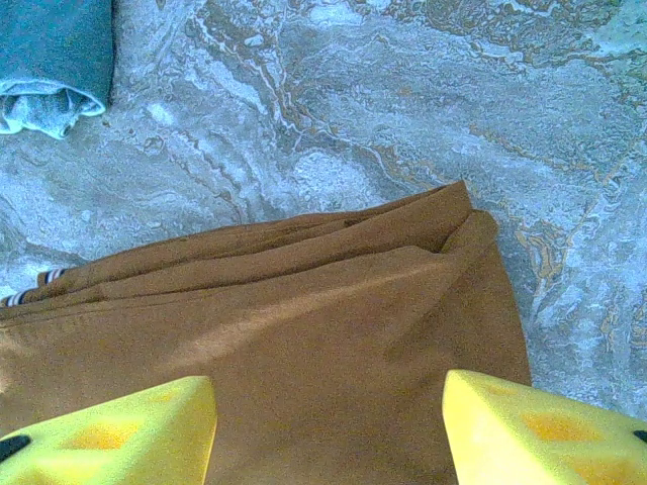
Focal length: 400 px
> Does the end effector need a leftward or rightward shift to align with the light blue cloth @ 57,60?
Left.
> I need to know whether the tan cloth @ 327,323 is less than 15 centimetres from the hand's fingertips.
Yes.
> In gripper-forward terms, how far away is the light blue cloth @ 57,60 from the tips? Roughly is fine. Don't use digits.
Twenty-seven centimetres.
